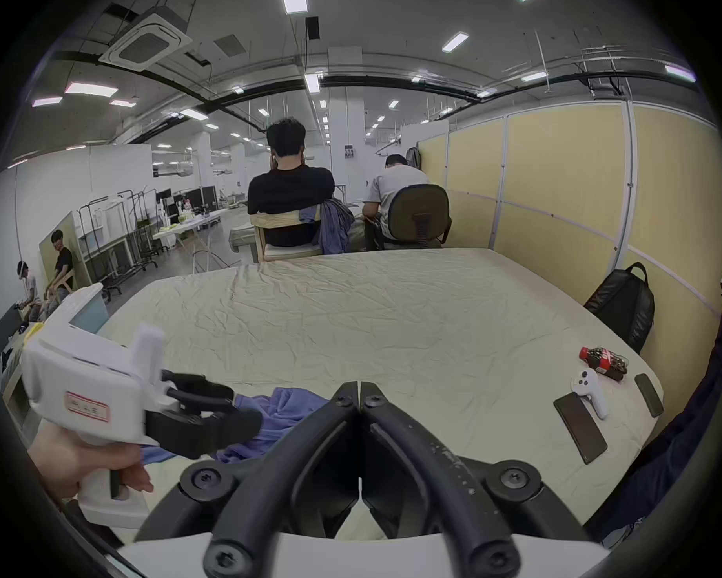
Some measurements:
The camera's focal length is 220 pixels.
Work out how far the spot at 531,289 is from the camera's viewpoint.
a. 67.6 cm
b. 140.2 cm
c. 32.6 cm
a
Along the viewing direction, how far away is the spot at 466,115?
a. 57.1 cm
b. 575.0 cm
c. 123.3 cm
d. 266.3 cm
b
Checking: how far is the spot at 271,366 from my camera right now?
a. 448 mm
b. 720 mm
a
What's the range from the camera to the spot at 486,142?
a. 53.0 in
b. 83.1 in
a
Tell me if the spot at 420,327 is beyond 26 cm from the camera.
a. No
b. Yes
b
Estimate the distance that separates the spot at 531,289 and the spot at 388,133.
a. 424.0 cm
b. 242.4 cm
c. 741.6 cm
c
